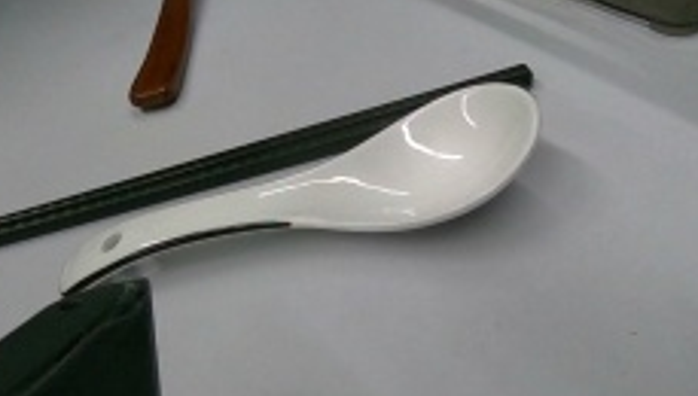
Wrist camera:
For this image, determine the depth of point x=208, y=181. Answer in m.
0.203 metres.

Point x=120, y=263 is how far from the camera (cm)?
Maybe 17.4 centimetres.

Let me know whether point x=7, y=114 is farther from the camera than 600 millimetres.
No.

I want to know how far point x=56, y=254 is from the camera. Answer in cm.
That's 19.9 centimetres.

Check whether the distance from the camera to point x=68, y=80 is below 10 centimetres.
No.

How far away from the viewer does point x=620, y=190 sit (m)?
0.166 metres.

